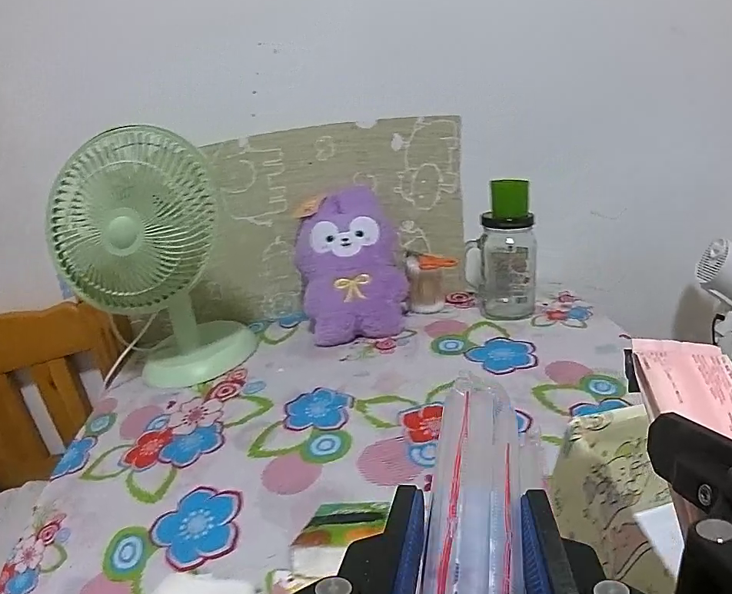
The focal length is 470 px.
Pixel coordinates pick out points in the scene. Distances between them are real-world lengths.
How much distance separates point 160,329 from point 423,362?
456mm

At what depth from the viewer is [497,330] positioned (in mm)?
596

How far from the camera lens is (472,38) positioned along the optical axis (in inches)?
25.10

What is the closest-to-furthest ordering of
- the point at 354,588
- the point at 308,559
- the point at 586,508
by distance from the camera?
the point at 354,588 → the point at 586,508 → the point at 308,559

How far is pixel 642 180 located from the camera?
0.71 meters

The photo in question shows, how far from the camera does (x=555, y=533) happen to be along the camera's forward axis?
0.270ft

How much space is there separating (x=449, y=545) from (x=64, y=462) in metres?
0.52

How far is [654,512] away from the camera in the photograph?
0.25m

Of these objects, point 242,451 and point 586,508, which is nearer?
point 586,508

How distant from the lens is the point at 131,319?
732mm

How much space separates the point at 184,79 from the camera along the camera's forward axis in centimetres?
62.8

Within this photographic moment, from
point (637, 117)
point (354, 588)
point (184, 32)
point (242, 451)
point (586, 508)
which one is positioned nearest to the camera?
point (354, 588)

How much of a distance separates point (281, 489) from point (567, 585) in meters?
0.34

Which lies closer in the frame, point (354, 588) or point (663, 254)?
point (354, 588)

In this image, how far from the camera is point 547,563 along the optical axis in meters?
0.07

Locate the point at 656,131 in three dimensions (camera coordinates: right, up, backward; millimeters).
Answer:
(485, 316, -687)

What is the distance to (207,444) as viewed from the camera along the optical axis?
44.1cm

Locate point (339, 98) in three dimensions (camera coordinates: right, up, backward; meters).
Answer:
(-0.050, 0.293, -0.659)

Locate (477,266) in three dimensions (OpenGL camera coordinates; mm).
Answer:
(167, 48, -703)

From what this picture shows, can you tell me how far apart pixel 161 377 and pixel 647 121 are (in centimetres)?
85.6

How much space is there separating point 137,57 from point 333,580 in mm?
774

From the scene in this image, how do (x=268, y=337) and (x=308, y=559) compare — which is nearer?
(x=308, y=559)

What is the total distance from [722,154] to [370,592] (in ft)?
3.21
